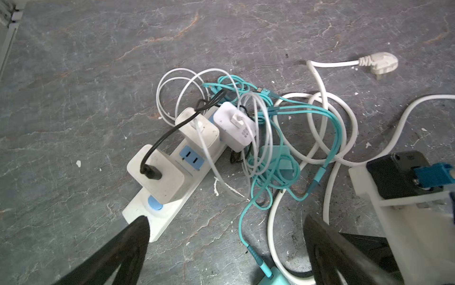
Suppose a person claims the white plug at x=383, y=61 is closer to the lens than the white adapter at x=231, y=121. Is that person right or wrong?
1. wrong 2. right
1
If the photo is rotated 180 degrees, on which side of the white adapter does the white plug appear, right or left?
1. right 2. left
2
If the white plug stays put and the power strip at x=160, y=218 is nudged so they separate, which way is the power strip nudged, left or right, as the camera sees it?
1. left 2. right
1
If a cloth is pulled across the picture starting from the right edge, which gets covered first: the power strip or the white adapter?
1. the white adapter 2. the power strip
1
